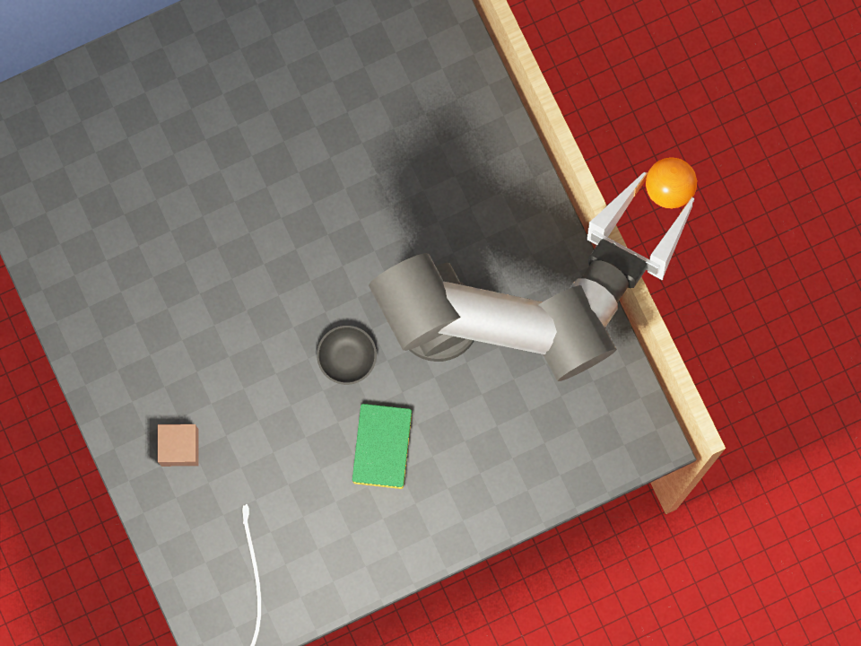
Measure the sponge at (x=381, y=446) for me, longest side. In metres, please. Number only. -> 0.11
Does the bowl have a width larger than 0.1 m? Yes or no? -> No.
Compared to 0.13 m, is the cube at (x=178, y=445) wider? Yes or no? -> No.
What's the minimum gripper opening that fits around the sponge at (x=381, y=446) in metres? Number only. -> 0.07
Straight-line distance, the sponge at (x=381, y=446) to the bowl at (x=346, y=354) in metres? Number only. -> 0.15
